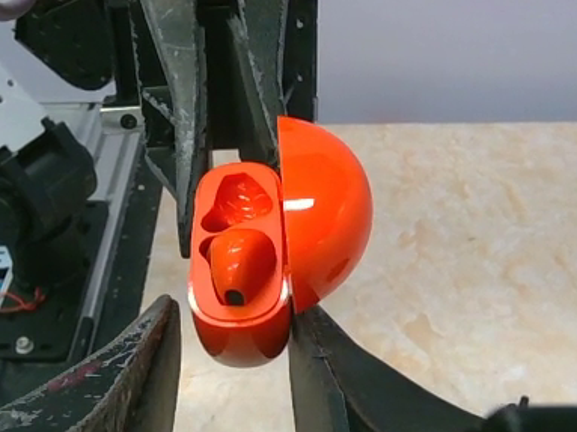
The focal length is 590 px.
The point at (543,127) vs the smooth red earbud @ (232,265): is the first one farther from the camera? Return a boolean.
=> true
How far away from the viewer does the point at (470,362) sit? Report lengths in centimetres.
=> roughly 48.4 cm
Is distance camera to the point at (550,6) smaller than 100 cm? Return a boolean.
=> true
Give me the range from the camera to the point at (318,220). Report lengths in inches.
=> roughly 4.6 in
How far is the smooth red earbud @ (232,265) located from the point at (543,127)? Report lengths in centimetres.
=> roughly 72.4 cm
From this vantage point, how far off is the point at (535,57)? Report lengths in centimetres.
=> roughly 76.4 cm
